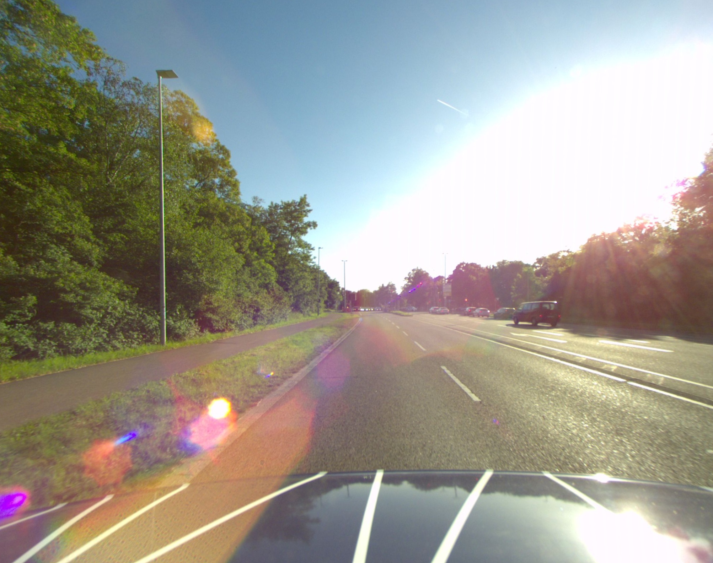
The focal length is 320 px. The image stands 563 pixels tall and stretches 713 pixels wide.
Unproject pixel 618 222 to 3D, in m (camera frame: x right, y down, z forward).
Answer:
(52.63, -11.65, 61.91)

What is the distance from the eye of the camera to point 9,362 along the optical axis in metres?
7.94

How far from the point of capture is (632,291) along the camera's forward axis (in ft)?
96.7

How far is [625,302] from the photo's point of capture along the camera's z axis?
29923 mm

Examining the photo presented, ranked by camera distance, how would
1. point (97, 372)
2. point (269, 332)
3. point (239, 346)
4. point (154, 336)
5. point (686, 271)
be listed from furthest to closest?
point (686, 271) > point (269, 332) > point (239, 346) > point (154, 336) > point (97, 372)

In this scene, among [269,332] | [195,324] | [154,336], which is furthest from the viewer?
[269,332]

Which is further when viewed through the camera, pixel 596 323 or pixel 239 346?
pixel 596 323

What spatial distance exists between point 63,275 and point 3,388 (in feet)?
12.9

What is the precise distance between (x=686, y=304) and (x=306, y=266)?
39.4 metres

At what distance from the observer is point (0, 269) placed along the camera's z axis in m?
9.56

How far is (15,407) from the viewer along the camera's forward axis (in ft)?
19.5

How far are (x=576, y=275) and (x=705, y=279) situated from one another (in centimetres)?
1987

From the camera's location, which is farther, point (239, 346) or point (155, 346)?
point (239, 346)

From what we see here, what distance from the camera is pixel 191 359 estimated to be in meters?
11.0

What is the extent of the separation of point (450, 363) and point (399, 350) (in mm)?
3253

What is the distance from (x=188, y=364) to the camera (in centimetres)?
1006

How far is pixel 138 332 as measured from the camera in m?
11.9

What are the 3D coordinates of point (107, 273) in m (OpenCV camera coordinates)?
(-9.81, -0.23, 13.78)

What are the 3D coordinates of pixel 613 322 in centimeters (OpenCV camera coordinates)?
(2317, 369, 2714)

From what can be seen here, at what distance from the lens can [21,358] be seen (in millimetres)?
8646

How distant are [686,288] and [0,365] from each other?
39.5m

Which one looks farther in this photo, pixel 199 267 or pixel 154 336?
pixel 199 267

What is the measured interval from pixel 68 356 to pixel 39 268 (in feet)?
11.2
